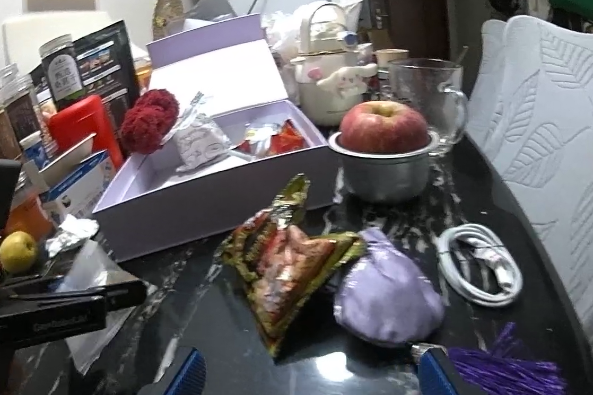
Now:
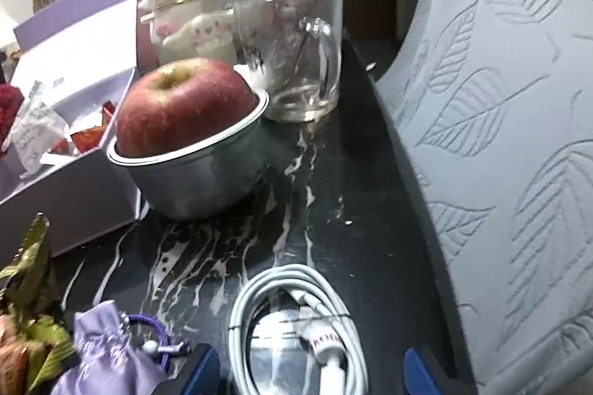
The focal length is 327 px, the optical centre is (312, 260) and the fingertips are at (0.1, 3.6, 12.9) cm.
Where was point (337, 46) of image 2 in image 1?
[464, 106]
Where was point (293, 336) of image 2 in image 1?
[471, 262]
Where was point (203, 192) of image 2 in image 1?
[402, 185]
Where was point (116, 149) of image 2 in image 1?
[343, 147]
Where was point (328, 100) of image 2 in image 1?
[454, 142]
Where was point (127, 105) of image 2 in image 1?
[362, 120]
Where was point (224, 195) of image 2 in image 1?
[411, 190]
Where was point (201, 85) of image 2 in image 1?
[411, 118]
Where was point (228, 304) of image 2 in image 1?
[429, 247]
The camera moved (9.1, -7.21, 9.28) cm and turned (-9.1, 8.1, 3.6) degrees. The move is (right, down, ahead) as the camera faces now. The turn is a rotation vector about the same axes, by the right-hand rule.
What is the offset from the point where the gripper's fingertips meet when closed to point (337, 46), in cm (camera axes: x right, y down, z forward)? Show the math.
In image 1: (464, 106)
Lens distortion: too large to triangulate
Depth ≈ 18.1 cm
Right of the camera ≈ 1.7 cm
Down from the camera ≈ -14.1 cm
Offset = (right, down, depth) − fingertips = (1.7, -14.1, 18.1) − (0.1, 3.6, 12.9) = (1.6, -17.7, 5.2) cm
Between the fingers? no
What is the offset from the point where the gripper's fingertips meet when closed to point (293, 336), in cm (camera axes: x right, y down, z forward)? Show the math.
In image 1: (471, 262)
Lens distortion: significant, but it mostly cancels in the depth
Without the rotation = (471, 262) rotated by (9.1, -8.1, -3.6) degrees = (417, 203)
Disparity in y = 203 − 336 = -133 px
Pixels from centre = 203 − 260 = -57 px
Depth = (focal length × move down − pixels from centre × move ahead) ÷ disparity = (327 × (-7.21) − (-57) × 9.28) ÷ (-133) = (-2357.67 − (-528.96)) ÷ (-133) = -1828.71 ÷ (-133) = 13.7 cm
Right of the camera = (x − centre x) × depth ÷ focal length = (293 − 312) × 13.7 ÷ 327 = -0.8 cm
Down from the camera = (y − centre y) × depth ÷ focal length = (336 − 260) × 13.7 ÷ 327 = 3.2 cm
Offset = (right, down, depth) − fingertips = (-0.8, 3.2, 13.7) − (0.1, 3.6, 12.9) = (-0.9, -0.4, 0.8) cm
Between the fingers? maybe
